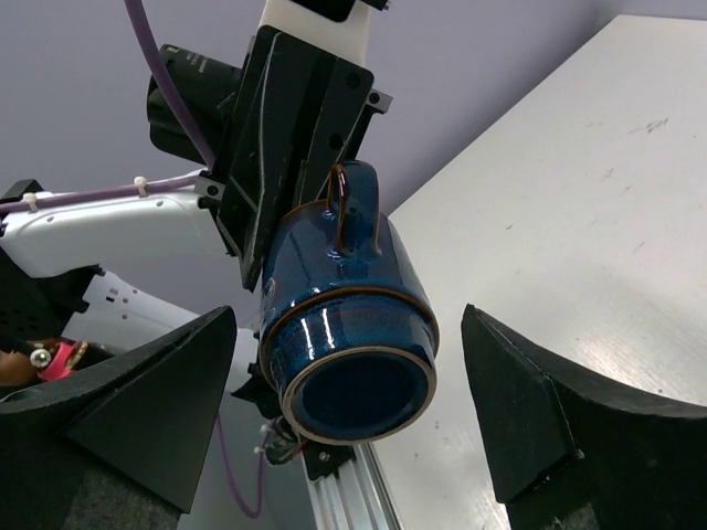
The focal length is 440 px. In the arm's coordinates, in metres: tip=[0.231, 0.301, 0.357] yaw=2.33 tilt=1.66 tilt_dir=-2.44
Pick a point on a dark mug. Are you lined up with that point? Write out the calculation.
Dark mug: pixel (349, 331)
Spot straight below the gripper: (346, 316)
Error right in the picture ≈ 0.010 m
Error up in the picture ≈ -0.017 m
Picture right, in the arm's axes = (cos(yaw), sin(yaw)) = (cos(2.33), sin(2.33)) = (-0.688, 0.725)
Picture up, in the arm's axes = (-sin(yaw), cos(yaw)) = (-0.725, -0.688)
Move = error right · picture right + error up · picture up = 0.010 · (-0.688, 0.725) + (-0.017) · (-0.725, -0.688) = (0.005, 0.019) m
New position = tip + move = (0.231, 0.301) + (0.005, 0.019) = (0.236, 0.320) m
Length of the move = √(0.005² + 0.019²) = 0.01965 m
Lined up (within 0.02 m)? 0.01965 < 0.02, so yes
